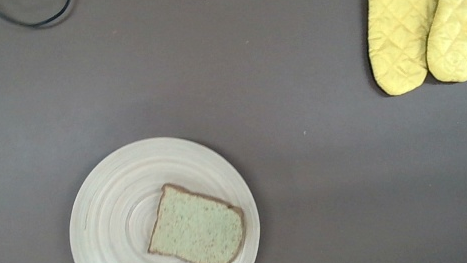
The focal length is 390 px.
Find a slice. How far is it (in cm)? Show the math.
Location: (199, 229)
Edge pixels: (157, 217), (243, 238)
Span in the image = √((243 - 157)² + (238 - 217)²) = 89 px
Real span ≈ 14.3 cm
Depth = focal length · real span / span in the image = 390 · 14.3 / 89 = 62.7 cm
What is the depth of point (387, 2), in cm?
63.8
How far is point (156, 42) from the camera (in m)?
0.64
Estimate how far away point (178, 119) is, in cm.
65.0
